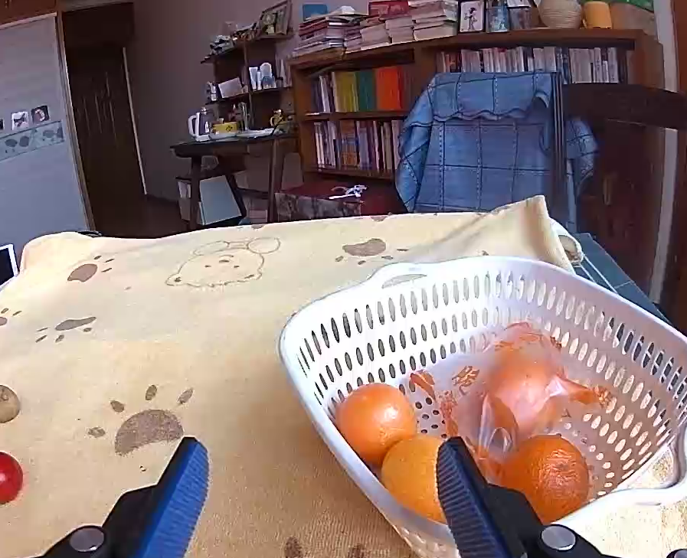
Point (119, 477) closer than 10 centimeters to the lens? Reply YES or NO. NO
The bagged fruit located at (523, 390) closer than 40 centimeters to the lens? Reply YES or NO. YES
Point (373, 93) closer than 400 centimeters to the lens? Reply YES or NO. YES
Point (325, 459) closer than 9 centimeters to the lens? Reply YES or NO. NO
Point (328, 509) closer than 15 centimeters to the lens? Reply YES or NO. NO
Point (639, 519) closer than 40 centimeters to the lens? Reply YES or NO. YES
